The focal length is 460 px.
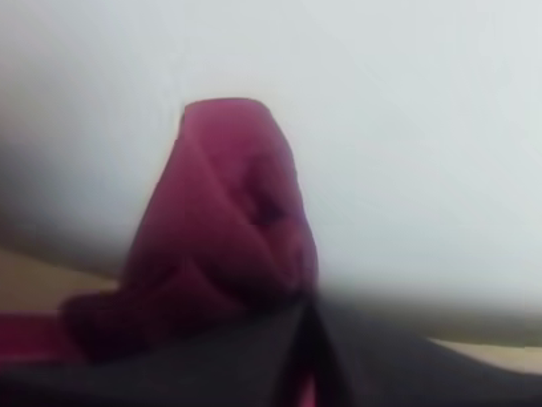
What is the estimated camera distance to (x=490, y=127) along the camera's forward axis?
0.363 m

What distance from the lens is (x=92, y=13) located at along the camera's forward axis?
0.376 metres

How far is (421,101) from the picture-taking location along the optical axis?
365 millimetres

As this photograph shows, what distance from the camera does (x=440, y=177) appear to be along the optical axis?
40.2 cm

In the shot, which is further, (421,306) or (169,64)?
(421,306)

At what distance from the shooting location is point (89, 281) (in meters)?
0.429

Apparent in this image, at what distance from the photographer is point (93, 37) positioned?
39.0 centimetres

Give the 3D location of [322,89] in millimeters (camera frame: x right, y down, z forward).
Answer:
(43, -97, 378)

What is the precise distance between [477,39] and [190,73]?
0.248 m

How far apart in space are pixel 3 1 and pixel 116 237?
1.001ft

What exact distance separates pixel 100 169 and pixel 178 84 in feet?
0.488

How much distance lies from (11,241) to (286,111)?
1.535 ft

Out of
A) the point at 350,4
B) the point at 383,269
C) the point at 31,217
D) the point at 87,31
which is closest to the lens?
the point at 350,4

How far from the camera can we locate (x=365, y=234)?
458mm

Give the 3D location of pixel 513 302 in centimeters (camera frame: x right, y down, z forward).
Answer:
(28.2, 11.9, 47.5)

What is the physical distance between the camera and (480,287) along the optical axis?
472mm

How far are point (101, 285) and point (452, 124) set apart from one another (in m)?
0.361

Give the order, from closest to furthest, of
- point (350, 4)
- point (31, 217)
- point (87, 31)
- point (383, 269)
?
point (350, 4)
point (87, 31)
point (383, 269)
point (31, 217)

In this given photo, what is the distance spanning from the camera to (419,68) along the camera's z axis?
0.349 m

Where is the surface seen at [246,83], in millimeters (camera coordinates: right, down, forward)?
(-22, -104, 389)

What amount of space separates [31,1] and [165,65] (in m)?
0.165

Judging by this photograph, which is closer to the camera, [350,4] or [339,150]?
[350,4]

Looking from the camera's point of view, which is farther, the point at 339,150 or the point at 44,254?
the point at 44,254
